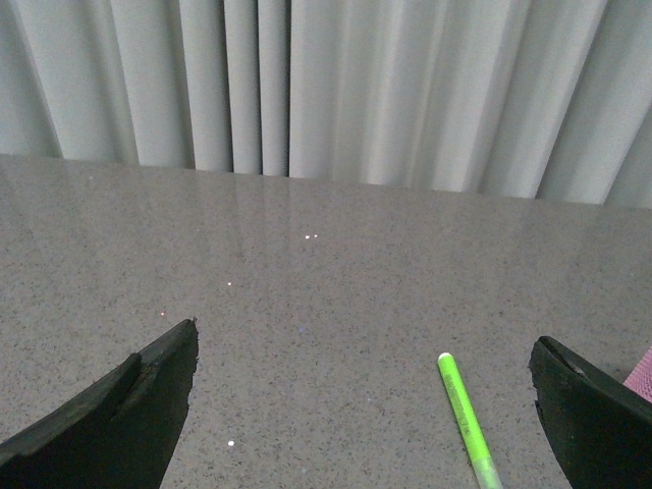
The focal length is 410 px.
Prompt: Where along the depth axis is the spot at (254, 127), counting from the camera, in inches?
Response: 26.6 inches

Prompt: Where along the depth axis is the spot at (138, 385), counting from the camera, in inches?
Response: 2.9 inches

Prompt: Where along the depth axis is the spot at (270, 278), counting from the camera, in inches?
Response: 18.6 inches

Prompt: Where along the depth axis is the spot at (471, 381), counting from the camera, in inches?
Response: 14.2 inches

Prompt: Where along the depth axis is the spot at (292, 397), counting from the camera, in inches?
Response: 13.4 inches

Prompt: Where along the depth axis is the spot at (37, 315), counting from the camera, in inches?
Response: 16.2 inches

